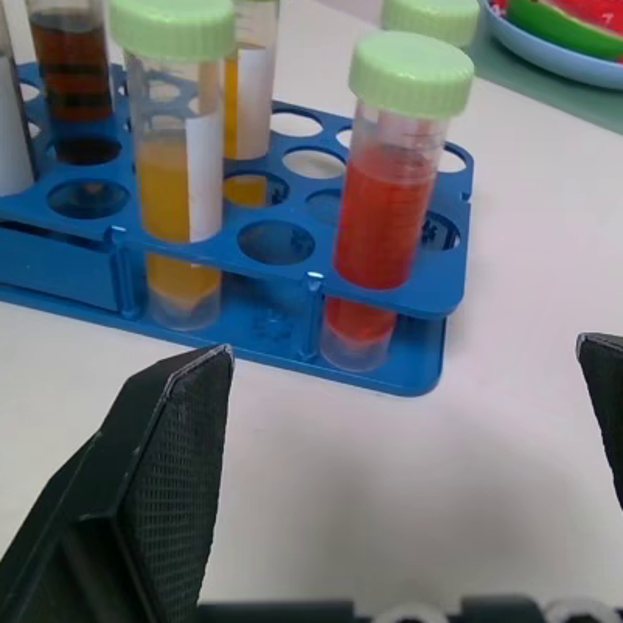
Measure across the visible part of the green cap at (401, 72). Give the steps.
Real span ≈ 3.4 cm
Opposite edges: (353, 60), (469, 89)
Span in pixels = √((469 − 353)² + (89 − 60)²) = 120 px
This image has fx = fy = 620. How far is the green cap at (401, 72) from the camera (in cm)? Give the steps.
Distance = focal length × real span / span in pixels = 620 × 3.4 / 120 = 17.6 cm
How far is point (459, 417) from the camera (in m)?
0.24
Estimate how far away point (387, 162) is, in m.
0.18
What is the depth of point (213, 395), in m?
0.09
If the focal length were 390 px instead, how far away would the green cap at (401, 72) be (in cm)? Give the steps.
Distance = focal length × real span / span in pixels = 390 × 3.4 / 120 = 11.1 cm
